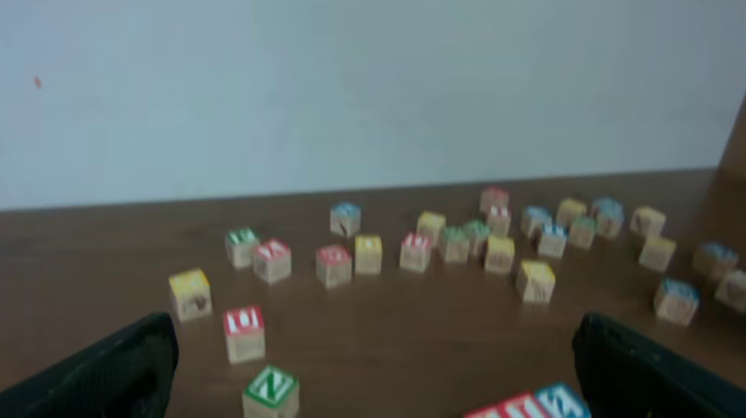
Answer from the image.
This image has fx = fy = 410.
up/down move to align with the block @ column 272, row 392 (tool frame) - down: 18 cm
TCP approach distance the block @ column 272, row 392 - 12 cm
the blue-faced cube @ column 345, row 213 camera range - 53 cm
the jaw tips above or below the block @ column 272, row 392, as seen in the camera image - above
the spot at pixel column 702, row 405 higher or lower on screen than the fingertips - lower
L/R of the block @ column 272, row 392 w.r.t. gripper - left
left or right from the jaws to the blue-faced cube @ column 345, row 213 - left
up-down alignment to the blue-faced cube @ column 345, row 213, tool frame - down: 19 cm
